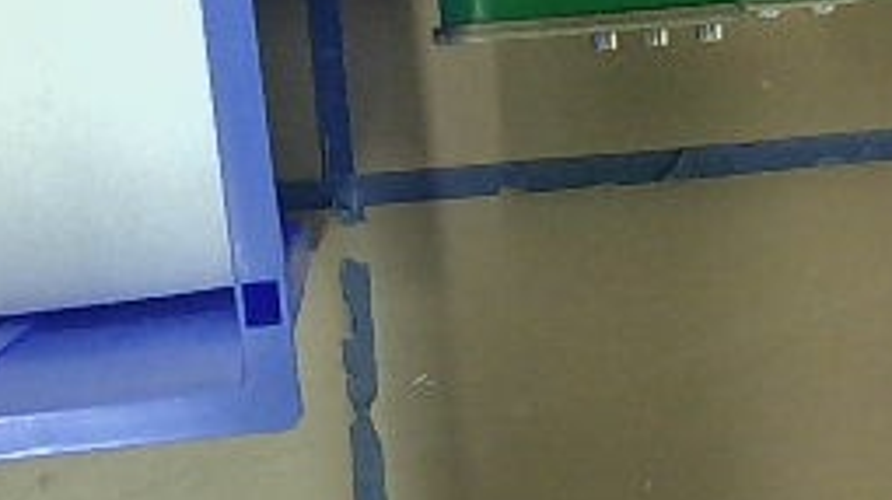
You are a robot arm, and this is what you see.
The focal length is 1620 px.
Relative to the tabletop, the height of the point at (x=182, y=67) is 4 centimeters.
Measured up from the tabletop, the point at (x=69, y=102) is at 4 centimeters.
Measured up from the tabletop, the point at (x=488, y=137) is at 0 centimeters.
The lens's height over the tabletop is 50 centimeters.
